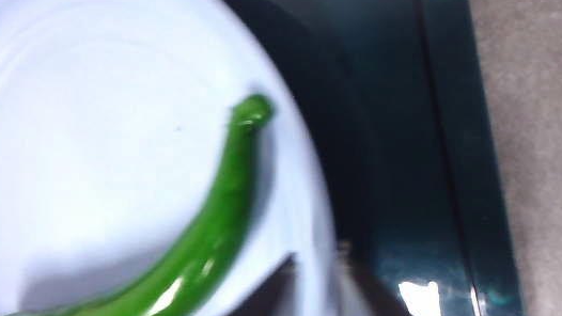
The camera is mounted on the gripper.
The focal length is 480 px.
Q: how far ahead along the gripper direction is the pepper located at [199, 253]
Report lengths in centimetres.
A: 2.0 cm
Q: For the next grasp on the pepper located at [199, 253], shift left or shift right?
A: left
